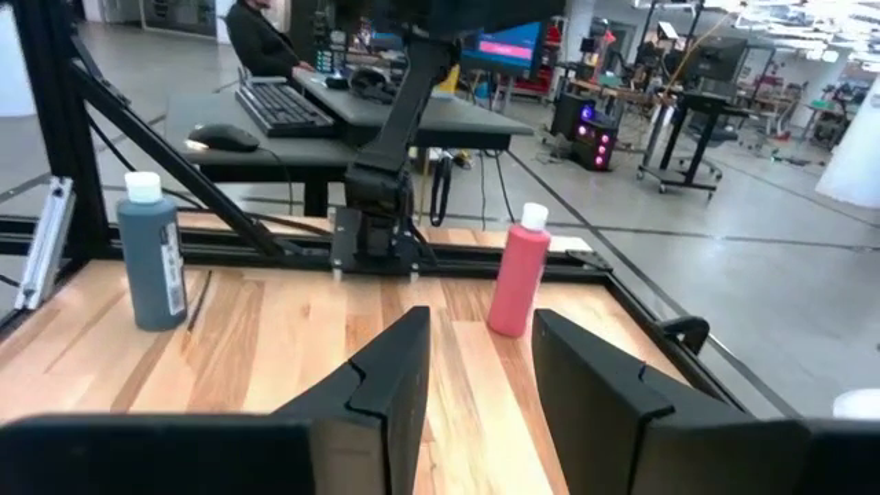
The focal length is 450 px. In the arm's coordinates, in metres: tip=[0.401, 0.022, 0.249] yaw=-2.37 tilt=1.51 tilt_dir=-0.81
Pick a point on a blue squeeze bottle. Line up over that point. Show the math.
Blue squeeze bottle: at (151, 255)
Going straight down, the gripper lands: below the picture
Gap right in the picture: about -0.272 m
Gap up in the picture: about 0.300 m
Picture right, in the arm's axes = (cos(yaw), sin(yaw)) = (cos(-2.37), sin(-2.37)) = (-0.717, -0.697)
Picture up, in the arm's axes = (-sin(yaw), cos(yaw)) = (0.697, -0.717)
Move = gap right * picture right + gap up * picture up = -0.272 * (-0.717, -0.697) + 0.300 * (0.697, -0.717) = (0.404, -0.026) m
Goal = tip + move = (0.401, 0.022) + (0.404, -0.026) = (0.805, -0.004) m
Distance to move = sqrt(0.404^2 + (-0.026)^2) = 0.405 m
Lined up before moving (within 0.02 m)? 0.405 >= 0.02, so no
